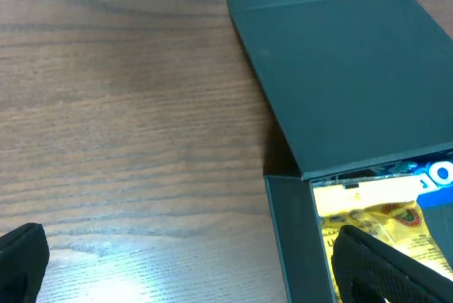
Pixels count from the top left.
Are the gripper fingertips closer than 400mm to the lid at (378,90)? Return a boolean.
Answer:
true
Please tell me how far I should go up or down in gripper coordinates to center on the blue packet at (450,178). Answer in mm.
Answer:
down by 87mm
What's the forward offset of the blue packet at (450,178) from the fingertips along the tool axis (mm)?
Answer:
158mm
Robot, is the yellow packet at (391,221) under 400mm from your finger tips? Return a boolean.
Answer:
true
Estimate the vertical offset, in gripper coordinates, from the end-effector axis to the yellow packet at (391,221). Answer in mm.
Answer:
down by 97mm
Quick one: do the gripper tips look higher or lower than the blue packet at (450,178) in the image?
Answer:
lower
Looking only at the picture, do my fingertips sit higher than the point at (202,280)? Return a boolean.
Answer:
true
